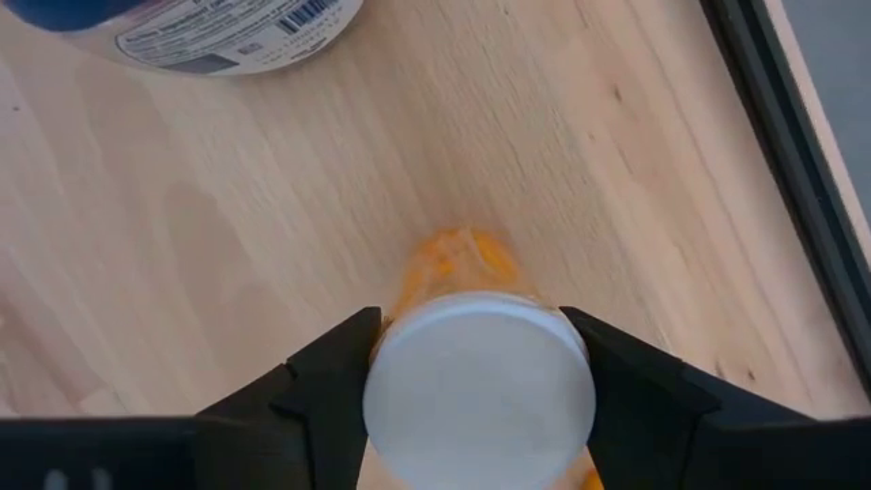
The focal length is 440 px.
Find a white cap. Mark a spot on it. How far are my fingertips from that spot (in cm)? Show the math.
Where the fingertips would meet: at (474, 323), depth ≈ 10.9 cm
White cap: at (479, 396), depth ≈ 8.3 cm
Ahead = object depth − fingertip depth = 8.3 − 10.9 = -2.6 cm
Right of the fingertips ≈ -0.1 cm
Down from the fingertips ≈ 1.0 cm
Straight-line distance = √(ahead² + right² + down²) = √((-2.6)² + (-0.1)² + 1.0²) = 2.8 cm
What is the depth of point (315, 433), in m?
0.062
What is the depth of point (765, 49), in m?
0.252
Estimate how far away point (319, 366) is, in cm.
7.2
